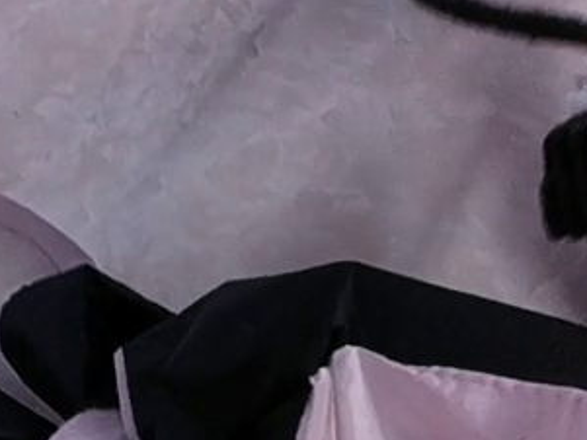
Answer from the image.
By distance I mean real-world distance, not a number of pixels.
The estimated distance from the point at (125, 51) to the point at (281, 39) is seven centimetres.
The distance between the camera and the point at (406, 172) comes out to twenty-eight centimetres.
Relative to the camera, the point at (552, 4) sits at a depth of thirty-six centimetres.
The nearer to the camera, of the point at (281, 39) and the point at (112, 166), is the point at (112, 166).
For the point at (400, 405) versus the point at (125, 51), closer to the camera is the point at (400, 405).
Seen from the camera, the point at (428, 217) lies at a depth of twenty-six centimetres.
